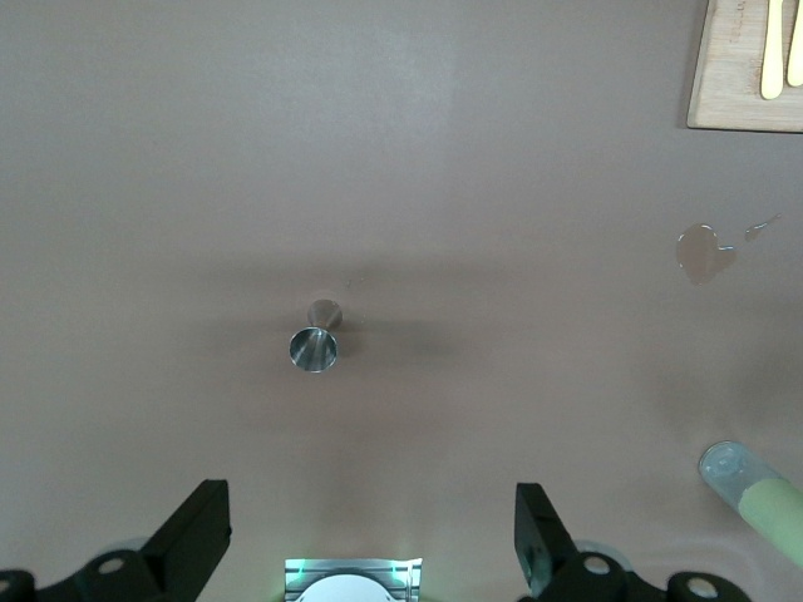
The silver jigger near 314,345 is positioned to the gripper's left.
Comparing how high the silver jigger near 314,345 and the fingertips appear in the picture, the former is higher.
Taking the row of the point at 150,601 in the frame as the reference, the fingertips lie above it.
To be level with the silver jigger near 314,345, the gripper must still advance 13 inches.
